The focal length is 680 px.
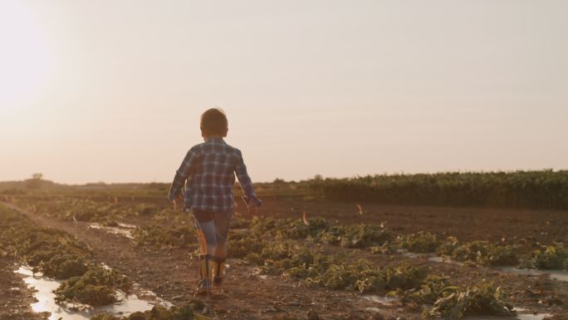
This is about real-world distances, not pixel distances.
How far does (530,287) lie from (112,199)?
159 feet

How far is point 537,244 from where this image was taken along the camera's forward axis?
45.0 feet

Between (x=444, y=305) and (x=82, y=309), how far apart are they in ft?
12.7

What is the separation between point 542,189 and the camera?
100ft

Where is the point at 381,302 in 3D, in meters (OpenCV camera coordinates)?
(1.11, 1.63, 7.72)

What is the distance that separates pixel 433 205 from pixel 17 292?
2821 centimetres

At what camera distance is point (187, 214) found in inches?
1007

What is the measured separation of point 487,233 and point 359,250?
4.60 metres

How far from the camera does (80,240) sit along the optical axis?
1605cm

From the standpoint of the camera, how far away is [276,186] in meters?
68.8

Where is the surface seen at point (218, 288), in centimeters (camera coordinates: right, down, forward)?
(-80, 158, 833)

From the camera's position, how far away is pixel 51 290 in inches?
351

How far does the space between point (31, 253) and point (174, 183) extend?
21.9ft

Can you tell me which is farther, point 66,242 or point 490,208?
point 490,208

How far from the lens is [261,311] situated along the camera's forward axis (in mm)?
7078

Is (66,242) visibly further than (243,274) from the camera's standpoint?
Yes

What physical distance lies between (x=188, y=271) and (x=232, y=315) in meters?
3.84

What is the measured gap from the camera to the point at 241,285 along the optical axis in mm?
8930

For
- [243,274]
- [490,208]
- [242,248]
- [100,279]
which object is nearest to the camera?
[100,279]

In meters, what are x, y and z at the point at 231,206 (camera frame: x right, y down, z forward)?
(-0.60, 0.53, 7.75)

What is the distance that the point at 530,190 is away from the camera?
3127cm

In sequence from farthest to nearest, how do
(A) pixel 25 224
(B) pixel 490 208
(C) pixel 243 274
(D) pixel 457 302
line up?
(B) pixel 490 208
(A) pixel 25 224
(C) pixel 243 274
(D) pixel 457 302

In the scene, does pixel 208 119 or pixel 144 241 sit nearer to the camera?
pixel 208 119
